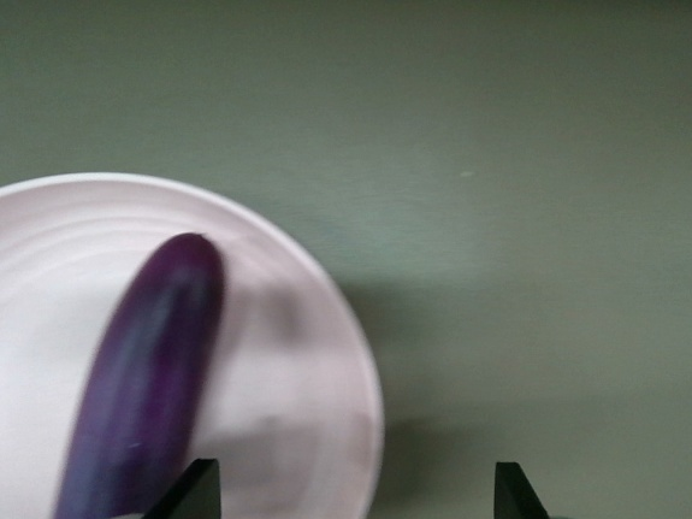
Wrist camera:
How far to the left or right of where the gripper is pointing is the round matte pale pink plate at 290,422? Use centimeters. From here, 3.1 cm to the left.
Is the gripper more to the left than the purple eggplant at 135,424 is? No
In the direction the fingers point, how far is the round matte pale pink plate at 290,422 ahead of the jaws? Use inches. 1.3 in along the approach axis.
